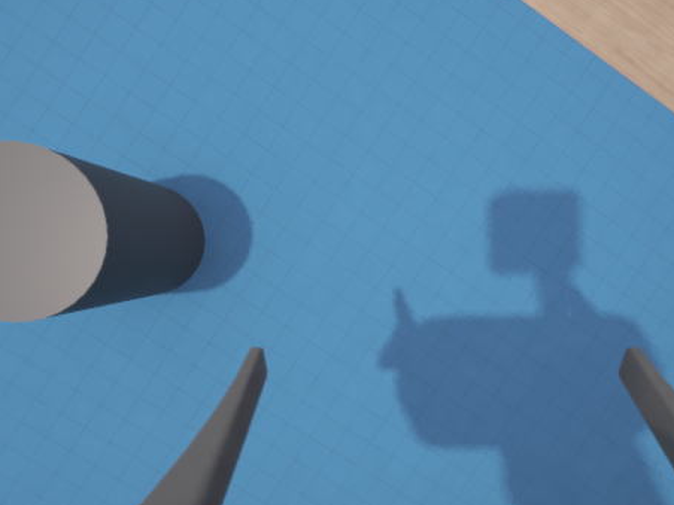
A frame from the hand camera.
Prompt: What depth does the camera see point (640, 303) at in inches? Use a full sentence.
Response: The camera depth at point (640, 303) is 8.4 inches.

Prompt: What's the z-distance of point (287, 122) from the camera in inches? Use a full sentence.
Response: The estimated depth of point (287, 122) from the camera is 8.8 inches.

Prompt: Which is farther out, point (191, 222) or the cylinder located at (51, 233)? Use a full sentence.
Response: Measured from the camera, the farther of point (191, 222) and the cylinder located at (51, 233) is point (191, 222).

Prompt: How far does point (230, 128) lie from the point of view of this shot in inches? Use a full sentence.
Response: Relative to the camera, point (230, 128) sits at a depth of 8.8 inches.

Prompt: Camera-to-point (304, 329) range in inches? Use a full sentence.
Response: The estimated depth of point (304, 329) from the camera is 8.8 inches.

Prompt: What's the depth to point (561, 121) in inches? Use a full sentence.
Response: The photo places point (561, 121) at a depth of 8.5 inches.

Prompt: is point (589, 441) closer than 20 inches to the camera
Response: Yes

